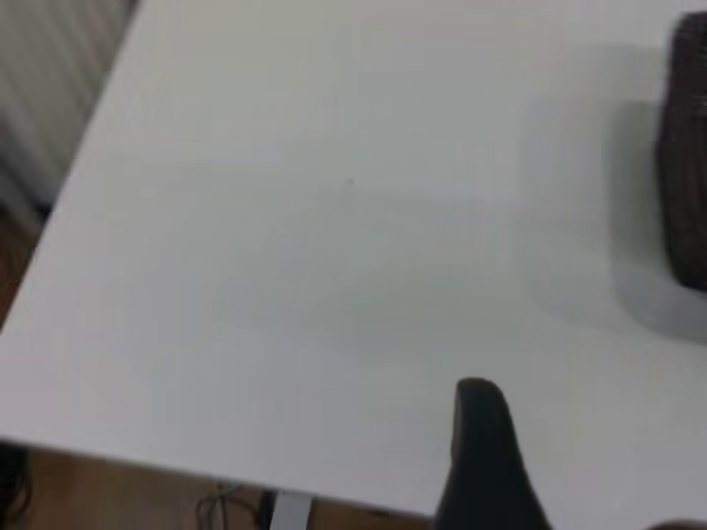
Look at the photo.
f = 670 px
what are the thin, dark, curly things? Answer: They look like loose cables.
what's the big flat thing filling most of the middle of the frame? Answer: It's a white tabletop.
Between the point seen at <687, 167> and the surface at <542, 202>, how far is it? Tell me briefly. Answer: Close to 4.1 in.
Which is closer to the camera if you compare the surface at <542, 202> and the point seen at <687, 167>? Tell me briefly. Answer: That would be the point seen at <687, 167>.
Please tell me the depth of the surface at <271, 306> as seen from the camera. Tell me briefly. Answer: 18.6 in or so.
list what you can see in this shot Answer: A white table, a dark textured object partly in view, black gripper fingertips, some cables and a brown floor.
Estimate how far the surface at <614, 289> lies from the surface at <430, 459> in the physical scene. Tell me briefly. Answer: Roughly 7.0 in.
